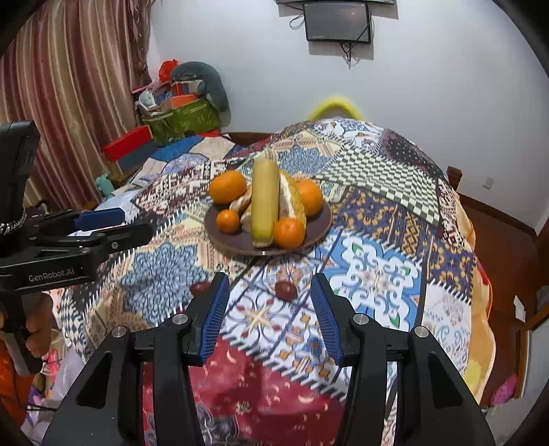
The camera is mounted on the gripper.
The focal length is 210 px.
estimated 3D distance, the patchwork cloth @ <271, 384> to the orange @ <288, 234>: 6 inches
